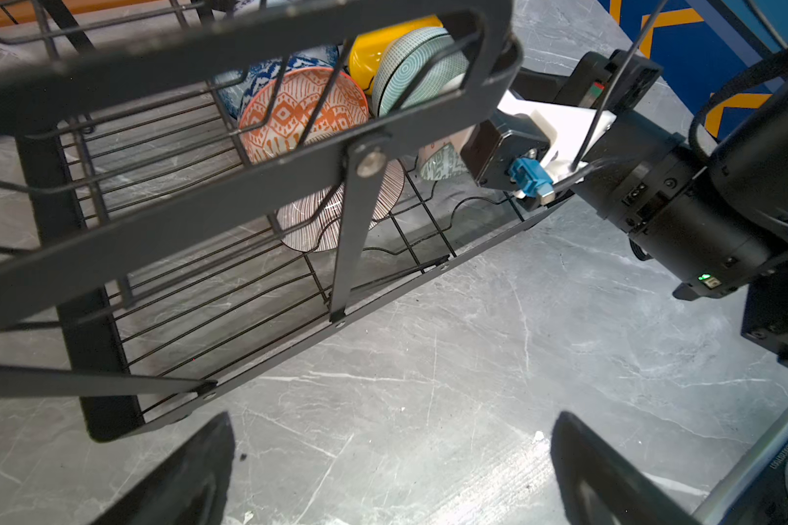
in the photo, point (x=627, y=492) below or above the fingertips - below
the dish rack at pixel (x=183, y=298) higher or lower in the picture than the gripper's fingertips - higher
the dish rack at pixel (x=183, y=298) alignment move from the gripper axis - left: 18.2 cm, then down: 8.1 cm
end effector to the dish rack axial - 17.9 cm
